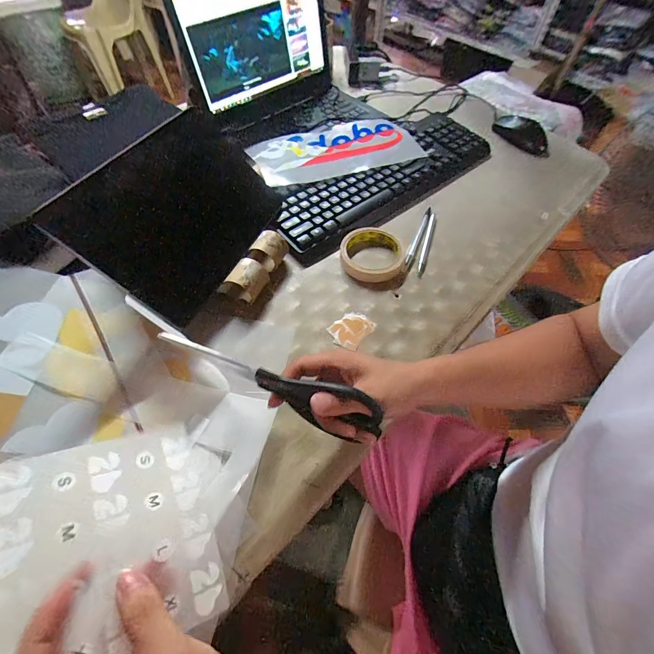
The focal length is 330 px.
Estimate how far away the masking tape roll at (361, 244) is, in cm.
49.2
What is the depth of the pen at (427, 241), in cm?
50.9
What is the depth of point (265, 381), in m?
0.270
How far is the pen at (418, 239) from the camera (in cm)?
52.1
